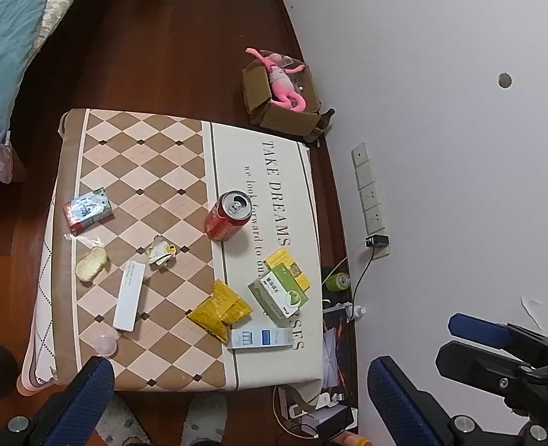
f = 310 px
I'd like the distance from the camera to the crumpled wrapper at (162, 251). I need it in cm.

approximately 53.8 centimetres

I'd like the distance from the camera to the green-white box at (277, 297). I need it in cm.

approximately 53.8 centimetres

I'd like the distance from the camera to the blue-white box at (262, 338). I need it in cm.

approximately 53.8 centimetres

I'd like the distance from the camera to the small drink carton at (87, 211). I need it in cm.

approximately 47.8 centimetres

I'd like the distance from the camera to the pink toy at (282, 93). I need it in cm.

approximately 123.9 centimetres

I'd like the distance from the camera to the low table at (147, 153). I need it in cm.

approximately 60.1 centimetres

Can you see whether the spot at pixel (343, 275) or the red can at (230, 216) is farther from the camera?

the spot at pixel (343, 275)

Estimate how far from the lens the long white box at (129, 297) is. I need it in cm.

approximately 45.0 centimetres

